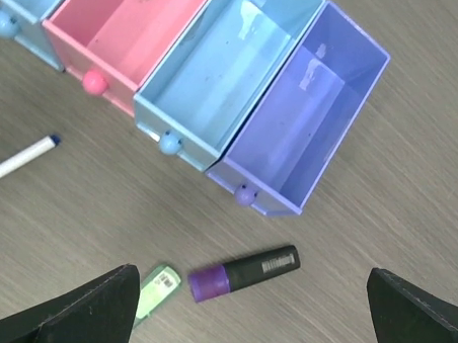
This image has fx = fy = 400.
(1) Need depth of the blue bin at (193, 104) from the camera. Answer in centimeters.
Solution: About 36.3 cm.
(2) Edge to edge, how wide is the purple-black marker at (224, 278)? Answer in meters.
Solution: Best guess: 0.025 m.
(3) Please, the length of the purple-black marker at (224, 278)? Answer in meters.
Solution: Around 0.106 m long.
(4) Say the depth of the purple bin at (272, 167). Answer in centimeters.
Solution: The purple bin at (272, 167) sits about 38.5 cm away.
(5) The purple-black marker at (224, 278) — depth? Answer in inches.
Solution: Looks like 13.9 in.
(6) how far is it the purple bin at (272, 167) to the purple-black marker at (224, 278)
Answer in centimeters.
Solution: Approximately 11.7 cm.
